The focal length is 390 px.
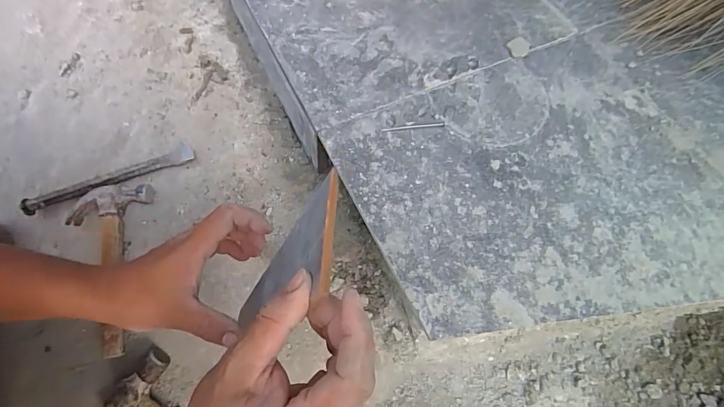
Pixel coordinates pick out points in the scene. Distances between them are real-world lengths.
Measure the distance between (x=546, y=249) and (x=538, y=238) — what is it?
0.013 metres

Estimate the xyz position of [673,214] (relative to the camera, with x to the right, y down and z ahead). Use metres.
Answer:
(0.343, 0.012, 0.440)

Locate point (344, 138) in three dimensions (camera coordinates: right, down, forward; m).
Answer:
(-0.022, -0.077, 0.458)

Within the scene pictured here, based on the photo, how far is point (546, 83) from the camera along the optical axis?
0.513 m

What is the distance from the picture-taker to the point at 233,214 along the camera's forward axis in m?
0.323

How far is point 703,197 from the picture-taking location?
453 mm

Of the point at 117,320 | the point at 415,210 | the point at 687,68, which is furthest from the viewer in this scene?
the point at 687,68

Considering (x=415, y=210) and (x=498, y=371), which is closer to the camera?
(x=415, y=210)

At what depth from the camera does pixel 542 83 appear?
20.20 inches

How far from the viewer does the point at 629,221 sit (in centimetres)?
43.2

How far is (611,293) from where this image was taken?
39.5 cm

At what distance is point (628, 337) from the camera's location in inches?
22.09

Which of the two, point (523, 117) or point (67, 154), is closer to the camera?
point (523, 117)

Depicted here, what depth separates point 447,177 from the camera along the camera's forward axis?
44.2cm

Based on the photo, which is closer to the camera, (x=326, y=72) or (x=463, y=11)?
(x=326, y=72)

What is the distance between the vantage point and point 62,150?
57.2cm

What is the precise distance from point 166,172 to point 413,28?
0.403 meters

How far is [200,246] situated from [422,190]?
23.7 centimetres

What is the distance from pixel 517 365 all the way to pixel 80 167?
0.674m

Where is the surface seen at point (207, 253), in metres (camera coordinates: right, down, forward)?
(-0.123, 0.039, 0.306)

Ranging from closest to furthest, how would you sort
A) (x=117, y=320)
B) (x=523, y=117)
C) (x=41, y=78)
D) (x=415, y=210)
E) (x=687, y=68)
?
1. (x=117, y=320)
2. (x=415, y=210)
3. (x=523, y=117)
4. (x=687, y=68)
5. (x=41, y=78)

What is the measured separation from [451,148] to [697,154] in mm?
299

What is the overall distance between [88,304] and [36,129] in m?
0.485
